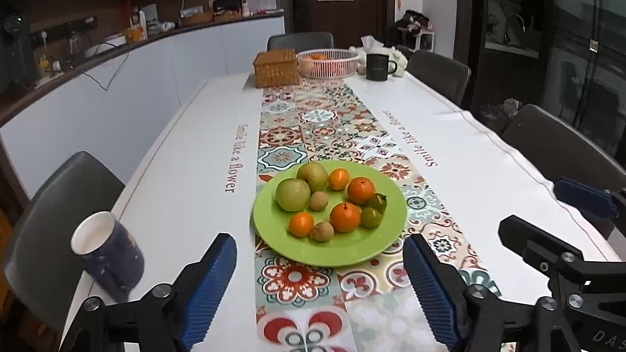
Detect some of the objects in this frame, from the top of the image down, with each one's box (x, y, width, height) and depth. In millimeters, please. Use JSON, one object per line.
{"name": "black chair", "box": [267, 32, 67, 21], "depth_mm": 1333}
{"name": "brown wicker basket", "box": [253, 49, 47, 39], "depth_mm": 889}
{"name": "white plastic basket", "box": [297, 49, 63, 30], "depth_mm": 936}
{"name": "black chair", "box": [407, 50, 64, 56], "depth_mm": 816}
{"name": "black mug", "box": [366, 53, 32, 29], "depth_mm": 918}
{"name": "green plate", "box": [253, 160, 153, 107], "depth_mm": 359}
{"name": "orange tangerine", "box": [328, 168, 22, 23], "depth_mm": 415}
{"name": "small green fruit", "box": [366, 192, 21, 22], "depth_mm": 366}
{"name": "small green fruit", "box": [361, 206, 22, 22], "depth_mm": 346}
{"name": "dark blue mug", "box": [71, 211, 73, 91], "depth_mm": 232}
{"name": "orange tangerine", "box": [288, 212, 26, 26], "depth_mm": 337}

